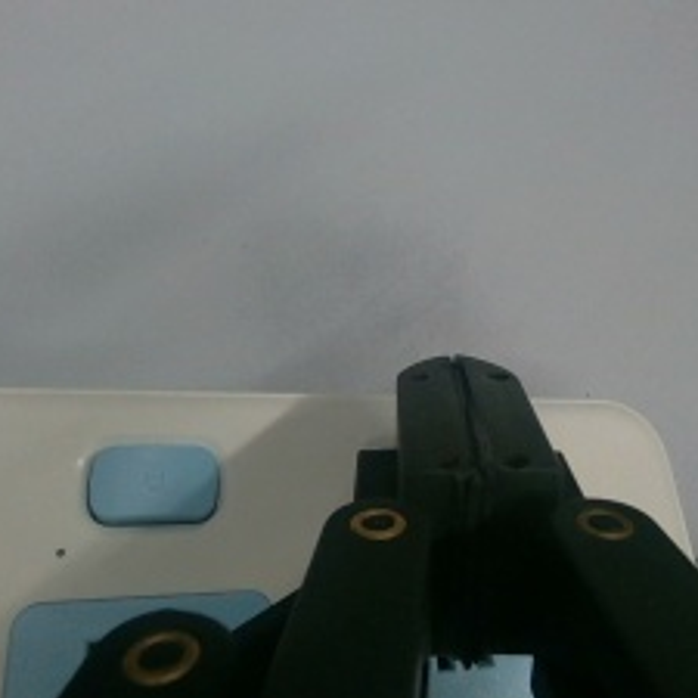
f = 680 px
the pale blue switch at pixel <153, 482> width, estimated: 1.2 centimeters
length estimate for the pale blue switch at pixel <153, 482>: 1.8 centimeters
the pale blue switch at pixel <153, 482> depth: 10.0 centimeters
